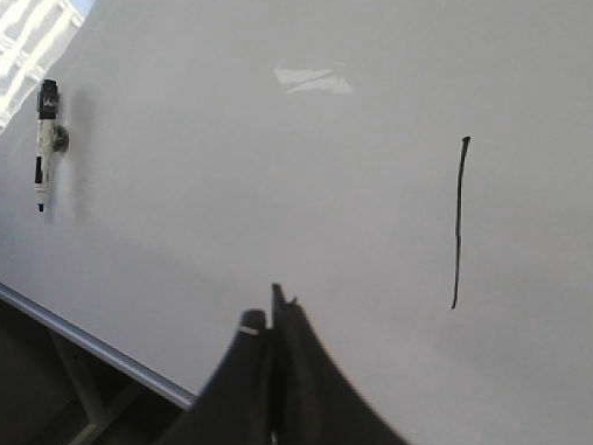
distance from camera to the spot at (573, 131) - 36 centimeters.
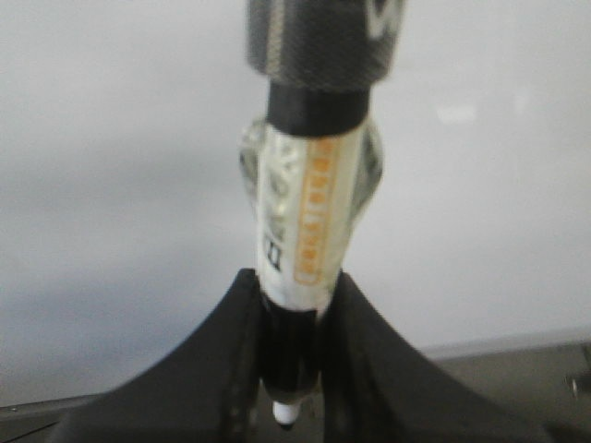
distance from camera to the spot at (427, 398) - 7 centimeters.
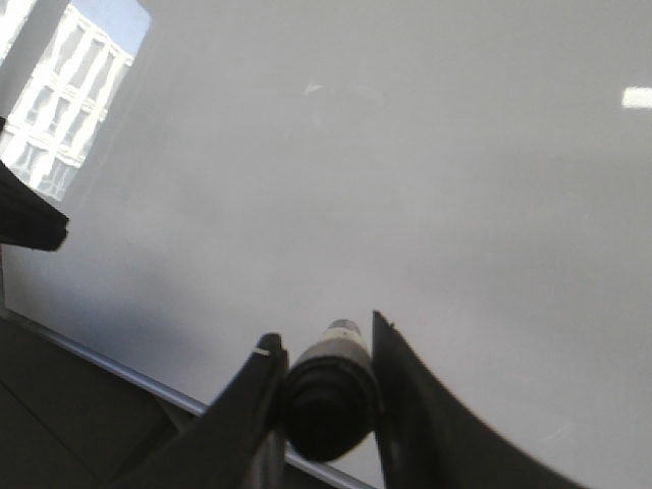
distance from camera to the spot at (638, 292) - 31 centimeters.
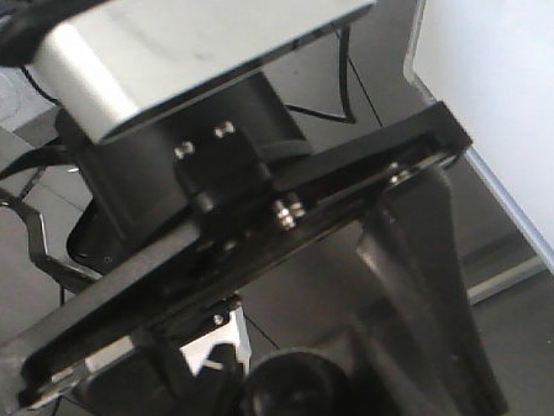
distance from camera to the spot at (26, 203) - 49 centimeters.
